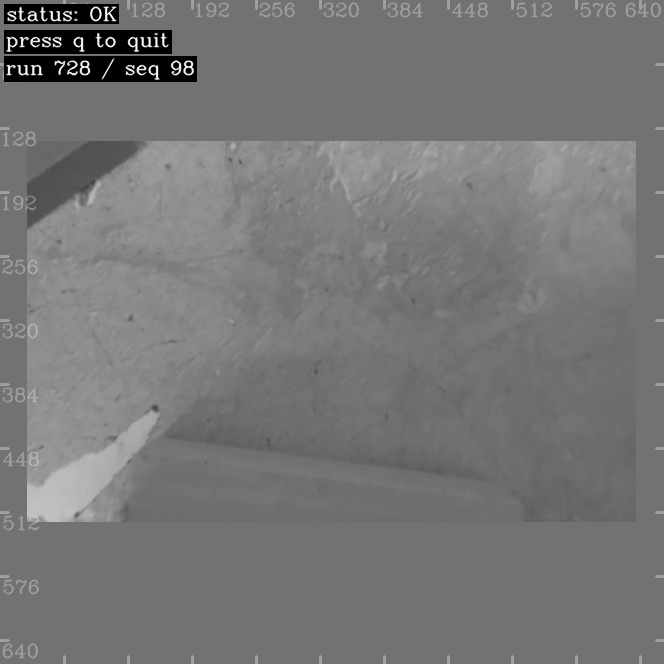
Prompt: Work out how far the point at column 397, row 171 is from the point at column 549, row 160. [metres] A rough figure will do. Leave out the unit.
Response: 0.04

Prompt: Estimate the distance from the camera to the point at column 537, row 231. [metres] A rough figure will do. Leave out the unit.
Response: 0.11

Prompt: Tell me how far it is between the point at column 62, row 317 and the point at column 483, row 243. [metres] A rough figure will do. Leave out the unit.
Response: 0.10

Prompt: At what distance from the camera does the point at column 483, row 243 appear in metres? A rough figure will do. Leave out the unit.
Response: 0.11

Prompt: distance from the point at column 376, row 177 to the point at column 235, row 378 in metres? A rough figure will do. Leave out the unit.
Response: 0.05

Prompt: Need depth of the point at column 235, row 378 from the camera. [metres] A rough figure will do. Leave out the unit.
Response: 0.10

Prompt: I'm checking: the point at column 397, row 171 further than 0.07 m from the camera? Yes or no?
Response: yes

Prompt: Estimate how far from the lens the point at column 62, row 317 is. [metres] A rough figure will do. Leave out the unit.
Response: 0.10

